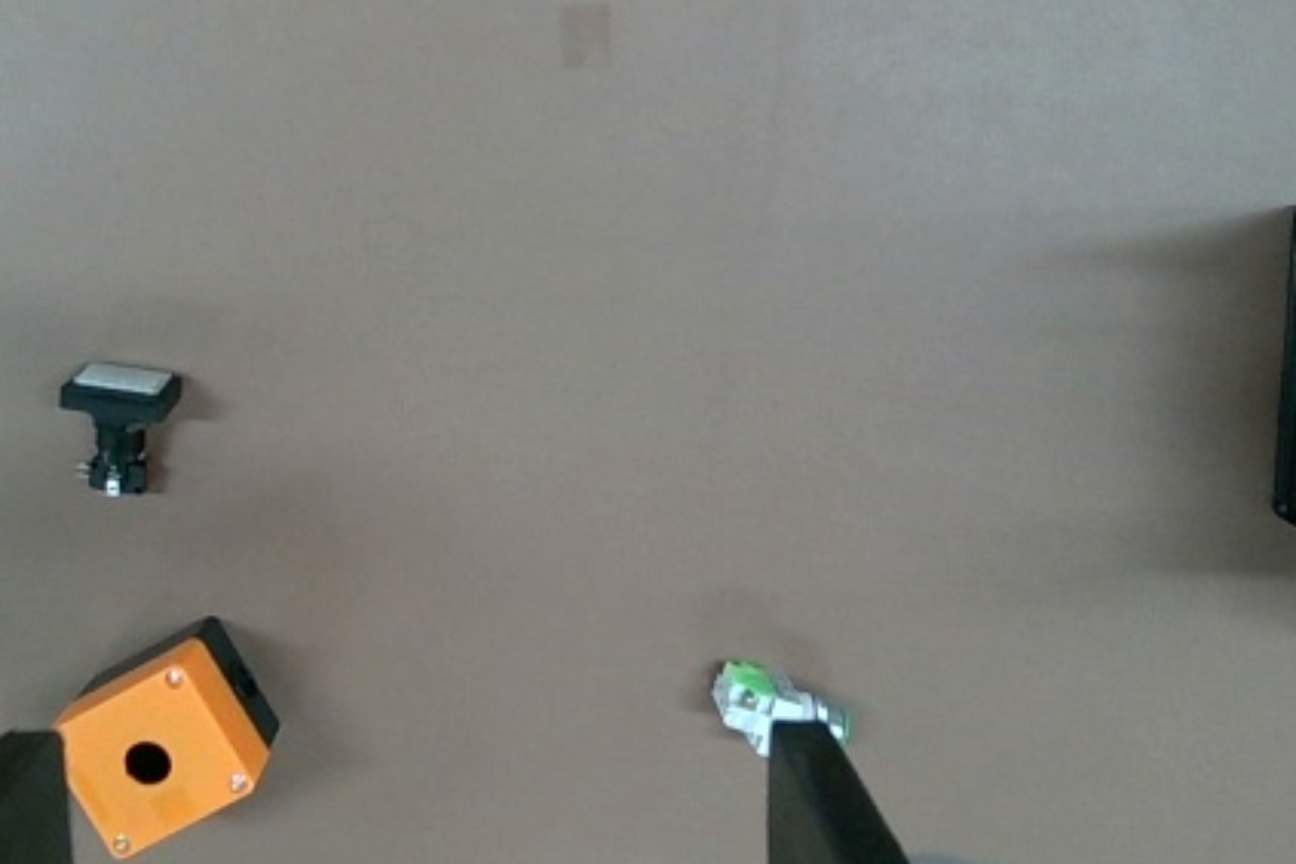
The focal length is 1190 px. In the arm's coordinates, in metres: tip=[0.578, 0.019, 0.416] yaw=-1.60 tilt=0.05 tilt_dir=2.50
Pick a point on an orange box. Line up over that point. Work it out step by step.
Orange box: pixel (166, 736)
Spot straight below the gripper: (502, 322)
Offset right in the image ≈ -0.157 m
Offset up in the image ≈ -0.180 m
Image right, in the arm's axes = (cos(yaw), sin(yaw)) = (cos(-1.60), sin(-1.60)) = (-0.029, -1.000)
Image up, in the arm's axes = (-sin(yaw), cos(yaw)) = (1.000, -0.029)
Move = offset right · image right + offset up · image up = -0.157 · (-0.029, -1.000) + (-0.180) · (1.000, -0.029) = (-0.175, 0.162) m
Target = tip + move = (0.578, 0.019) + (-0.175, 0.162) = (0.403, 0.181) m
Distance to move = √((-0.175)² + 0.162²) = 0.238 m
Lined up already (within 0.02 m)? 0.238 ≥ 0.02, so no
